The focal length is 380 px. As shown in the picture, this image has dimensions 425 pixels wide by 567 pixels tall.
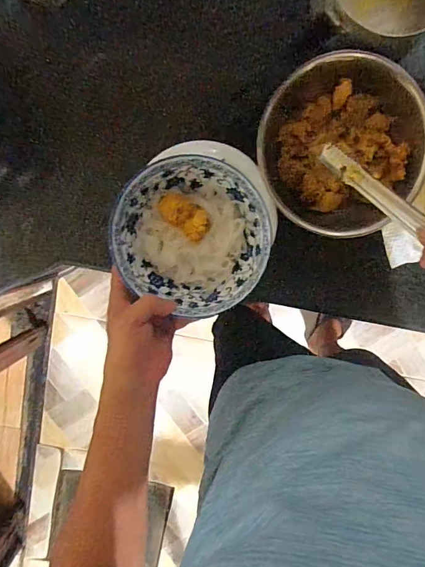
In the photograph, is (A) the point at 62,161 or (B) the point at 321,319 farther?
(B) the point at 321,319

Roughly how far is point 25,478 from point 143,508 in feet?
4.232

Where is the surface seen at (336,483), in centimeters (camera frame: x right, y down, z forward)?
(8.2, 13.3, 24.1)

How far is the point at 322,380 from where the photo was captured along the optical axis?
0.412 metres

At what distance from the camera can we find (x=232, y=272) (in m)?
0.465

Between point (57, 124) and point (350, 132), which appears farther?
point (57, 124)

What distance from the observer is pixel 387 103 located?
0.504 m

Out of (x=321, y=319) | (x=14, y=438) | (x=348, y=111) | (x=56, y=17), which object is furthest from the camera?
(x=14, y=438)

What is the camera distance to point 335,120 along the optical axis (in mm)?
529

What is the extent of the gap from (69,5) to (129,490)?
0.643 metres

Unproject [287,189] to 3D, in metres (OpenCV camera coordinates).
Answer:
(0.113, -0.139, 0.559)

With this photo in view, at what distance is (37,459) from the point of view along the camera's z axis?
142.0cm

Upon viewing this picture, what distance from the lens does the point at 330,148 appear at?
443mm

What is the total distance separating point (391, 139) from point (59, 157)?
1.970 feet

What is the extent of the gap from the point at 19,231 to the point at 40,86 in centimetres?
26.0

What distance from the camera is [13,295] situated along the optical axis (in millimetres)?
1146

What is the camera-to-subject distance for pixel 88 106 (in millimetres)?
722

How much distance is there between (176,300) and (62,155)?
18.99 inches

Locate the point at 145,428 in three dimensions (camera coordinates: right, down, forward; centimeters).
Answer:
(-7.0, 15.6, 41.1)

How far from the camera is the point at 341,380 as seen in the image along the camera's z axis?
0.394 meters

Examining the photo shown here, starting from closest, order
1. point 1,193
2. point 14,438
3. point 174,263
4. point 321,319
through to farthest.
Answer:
point 174,263 → point 1,193 → point 321,319 → point 14,438

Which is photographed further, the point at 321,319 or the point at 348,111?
the point at 321,319

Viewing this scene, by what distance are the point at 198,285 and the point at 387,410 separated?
254 mm
